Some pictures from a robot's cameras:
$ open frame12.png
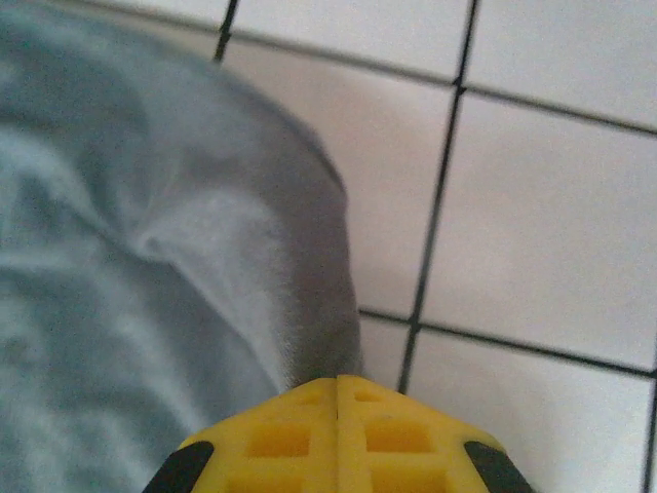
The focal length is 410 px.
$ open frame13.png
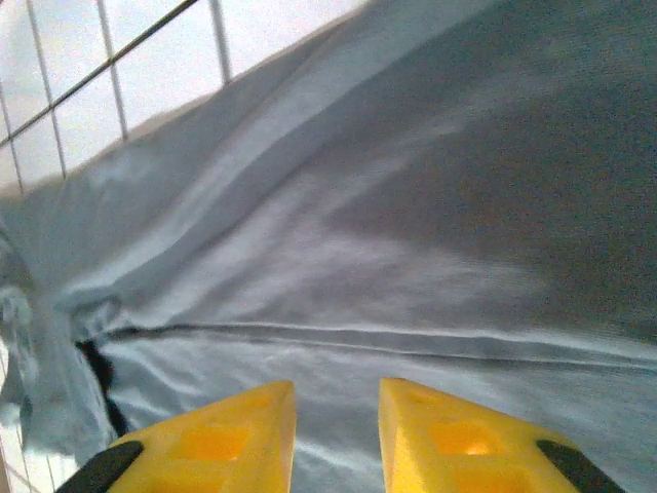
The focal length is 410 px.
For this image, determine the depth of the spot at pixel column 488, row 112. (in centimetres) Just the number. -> 12.1
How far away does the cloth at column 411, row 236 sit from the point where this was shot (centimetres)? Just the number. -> 14.3
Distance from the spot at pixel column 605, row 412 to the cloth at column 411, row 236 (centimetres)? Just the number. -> 7.7
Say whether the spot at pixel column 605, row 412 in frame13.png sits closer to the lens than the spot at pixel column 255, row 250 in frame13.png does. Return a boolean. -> True
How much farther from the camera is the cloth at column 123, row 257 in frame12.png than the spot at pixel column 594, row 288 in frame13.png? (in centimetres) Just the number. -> 3.9
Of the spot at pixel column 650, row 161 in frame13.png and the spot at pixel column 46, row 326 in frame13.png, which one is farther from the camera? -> spot at pixel column 46, row 326 in frame13.png
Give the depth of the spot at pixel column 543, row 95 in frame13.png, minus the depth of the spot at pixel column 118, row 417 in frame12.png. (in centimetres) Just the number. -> -3.3
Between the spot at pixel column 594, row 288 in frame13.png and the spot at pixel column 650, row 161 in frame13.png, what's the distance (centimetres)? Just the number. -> 3.5
